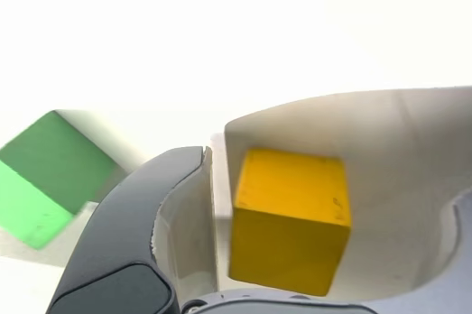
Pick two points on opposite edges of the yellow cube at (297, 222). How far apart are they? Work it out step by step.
Real size ≈ 3.7 cm
Endpoints: (233, 214), (350, 230)
Size in pixels = √((350 - 233)² + (230 - 214)²) = 118 px
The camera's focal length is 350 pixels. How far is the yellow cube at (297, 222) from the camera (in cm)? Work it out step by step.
Distance = focal length × real size / size in pixels = 350 × 3.7 / 118 = 11.0 cm
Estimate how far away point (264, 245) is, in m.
0.121
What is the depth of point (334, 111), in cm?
13.1
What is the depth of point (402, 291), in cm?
17.9
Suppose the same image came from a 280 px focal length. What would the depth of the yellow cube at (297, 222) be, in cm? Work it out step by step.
Distance = focal length × real size / size in pixels = 280 × 3.7 / 118 = 8.8 cm
